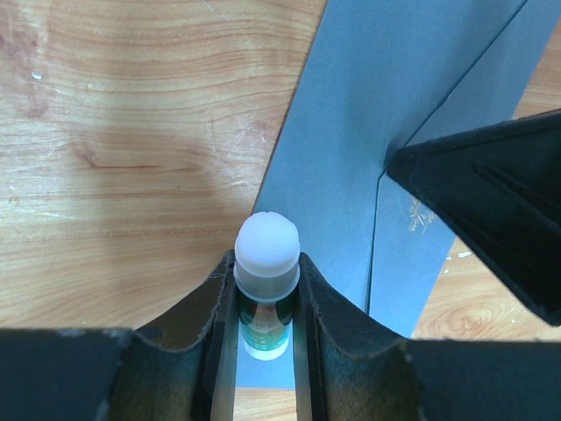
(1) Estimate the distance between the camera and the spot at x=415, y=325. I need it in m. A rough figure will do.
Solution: 0.21
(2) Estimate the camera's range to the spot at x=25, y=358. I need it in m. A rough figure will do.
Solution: 0.03
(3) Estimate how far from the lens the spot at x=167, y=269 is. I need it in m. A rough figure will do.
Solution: 0.14
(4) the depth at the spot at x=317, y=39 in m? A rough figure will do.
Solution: 0.14
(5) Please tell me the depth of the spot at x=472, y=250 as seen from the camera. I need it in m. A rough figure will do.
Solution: 0.13
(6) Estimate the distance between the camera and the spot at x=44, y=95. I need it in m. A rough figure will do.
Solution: 0.11
